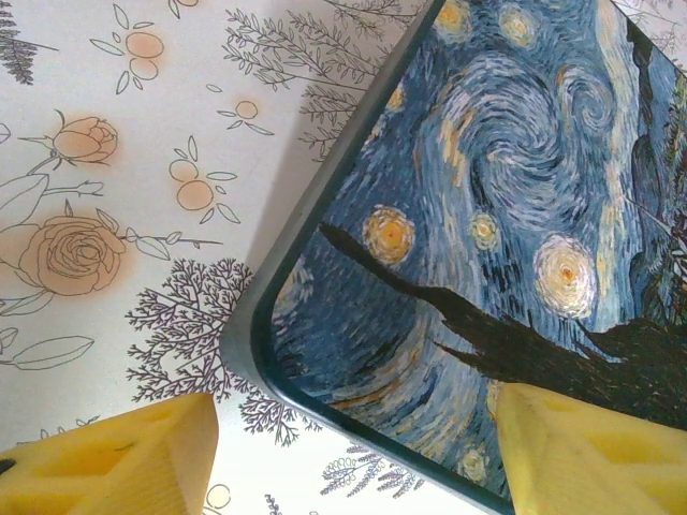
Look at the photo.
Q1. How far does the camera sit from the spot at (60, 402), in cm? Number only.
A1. 12.3

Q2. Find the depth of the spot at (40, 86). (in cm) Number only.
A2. 13.9

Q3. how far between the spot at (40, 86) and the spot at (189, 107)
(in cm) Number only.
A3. 4.7

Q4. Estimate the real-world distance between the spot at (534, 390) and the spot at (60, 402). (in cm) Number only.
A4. 13.0

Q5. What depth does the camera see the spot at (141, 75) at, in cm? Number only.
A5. 15.3

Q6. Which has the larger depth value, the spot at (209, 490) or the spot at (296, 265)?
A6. spot at (209, 490)

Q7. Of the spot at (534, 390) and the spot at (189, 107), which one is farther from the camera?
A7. spot at (189, 107)

